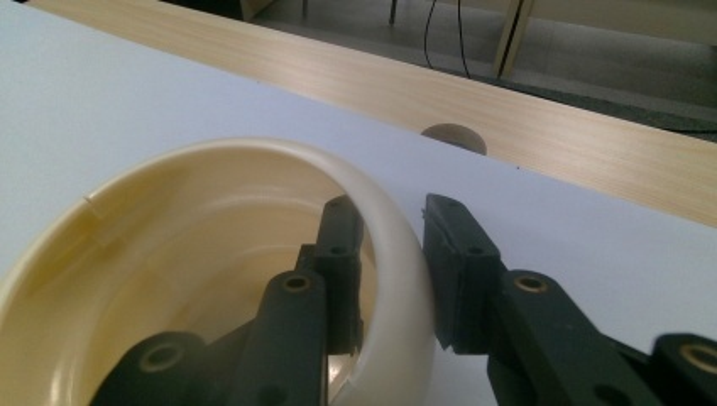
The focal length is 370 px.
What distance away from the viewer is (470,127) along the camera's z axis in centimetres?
27.7

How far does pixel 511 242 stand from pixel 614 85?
1501mm

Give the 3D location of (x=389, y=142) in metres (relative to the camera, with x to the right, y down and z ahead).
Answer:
(0.021, -0.039, 0.240)

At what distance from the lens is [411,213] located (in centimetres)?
20.5

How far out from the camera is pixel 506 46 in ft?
4.191

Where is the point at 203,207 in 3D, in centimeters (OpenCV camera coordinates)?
(-6.0, 0.2, 14.3)

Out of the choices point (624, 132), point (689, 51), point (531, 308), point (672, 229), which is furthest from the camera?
point (689, 51)

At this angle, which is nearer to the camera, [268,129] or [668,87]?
[268,129]

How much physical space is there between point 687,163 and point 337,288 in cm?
28.8

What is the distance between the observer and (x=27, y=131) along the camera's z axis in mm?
260

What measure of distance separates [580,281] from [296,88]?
252 mm

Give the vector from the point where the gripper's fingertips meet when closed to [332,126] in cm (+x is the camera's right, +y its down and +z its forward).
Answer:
(-2.6, -5.9, 13.9)

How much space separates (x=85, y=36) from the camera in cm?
33.9

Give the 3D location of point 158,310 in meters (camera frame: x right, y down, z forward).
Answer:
(-0.079, 0.043, 0.144)

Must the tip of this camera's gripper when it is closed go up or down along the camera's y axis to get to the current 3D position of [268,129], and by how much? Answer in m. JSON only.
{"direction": "up", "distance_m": 0.056}

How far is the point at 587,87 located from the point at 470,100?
1331mm

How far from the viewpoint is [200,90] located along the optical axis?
28.1 cm

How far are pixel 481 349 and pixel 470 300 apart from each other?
0.012 meters

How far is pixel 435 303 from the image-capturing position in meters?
0.084

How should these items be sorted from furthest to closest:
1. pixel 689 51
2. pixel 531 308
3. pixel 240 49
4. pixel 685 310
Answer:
pixel 689 51
pixel 240 49
pixel 685 310
pixel 531 308

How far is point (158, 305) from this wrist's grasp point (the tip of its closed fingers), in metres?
0.099

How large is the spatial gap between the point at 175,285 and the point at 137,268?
2.0 centimetres

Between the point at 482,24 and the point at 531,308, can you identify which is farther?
the point at 482,24

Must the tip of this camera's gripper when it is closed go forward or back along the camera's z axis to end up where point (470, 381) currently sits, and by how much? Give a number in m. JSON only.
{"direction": "forward", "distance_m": 0.039}

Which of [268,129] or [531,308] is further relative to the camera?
[268,129]

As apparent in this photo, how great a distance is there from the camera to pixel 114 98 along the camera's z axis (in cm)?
27.9

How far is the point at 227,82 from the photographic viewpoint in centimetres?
28.6
